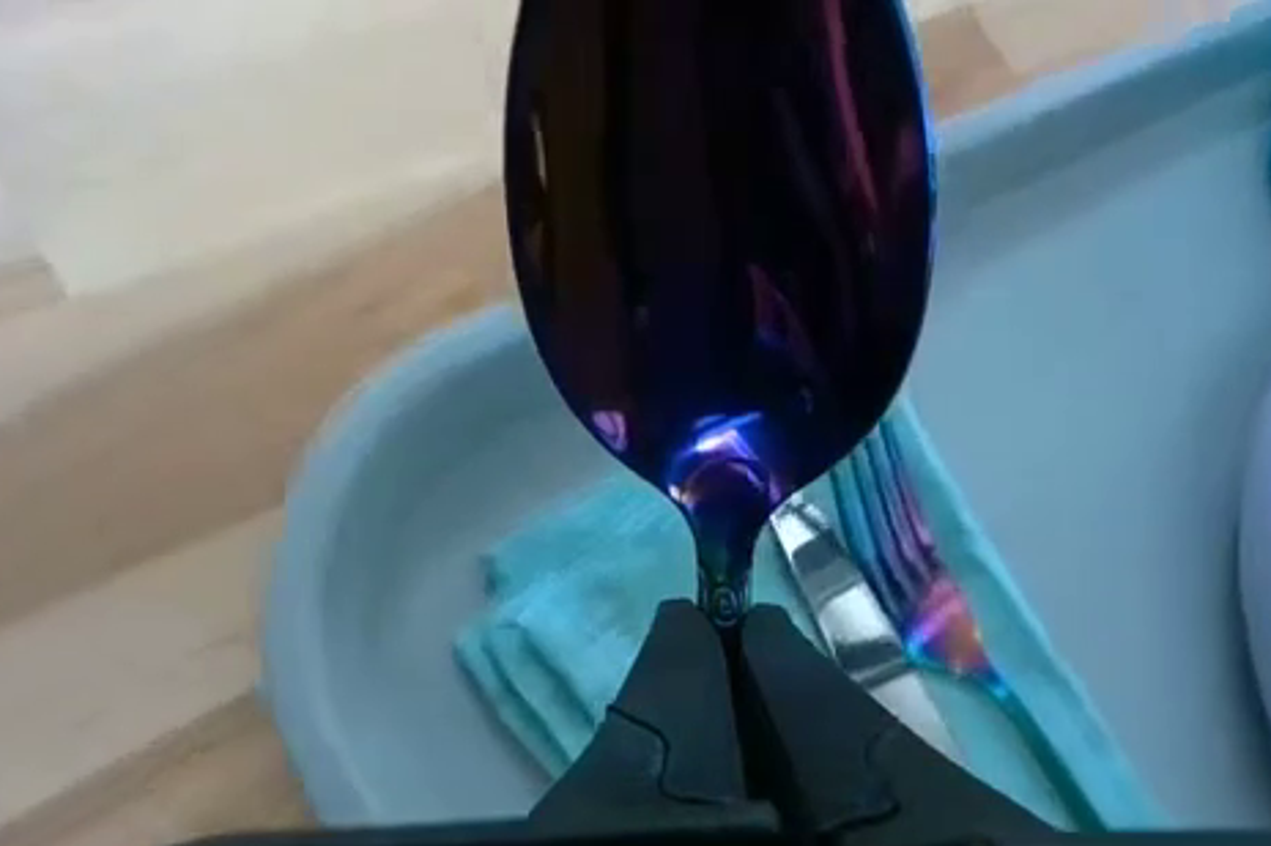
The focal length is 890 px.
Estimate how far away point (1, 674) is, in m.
0.161
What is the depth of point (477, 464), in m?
0.191
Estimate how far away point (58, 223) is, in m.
0.181
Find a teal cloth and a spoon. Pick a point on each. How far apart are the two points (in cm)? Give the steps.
Teal cloth: at (584, 573), depth ≈ 19.4 cm
Spoon: at (719, 165), depth ≈ 8.9 cm
Gap in the image plane ≈ 5.5 cm
Depth gap = 19.4 - 8.9 = 10.5 cm
Distance = √(gap in the image plane² + depth gap²) = √(5.5² + 10.5²) = 11.9 cm
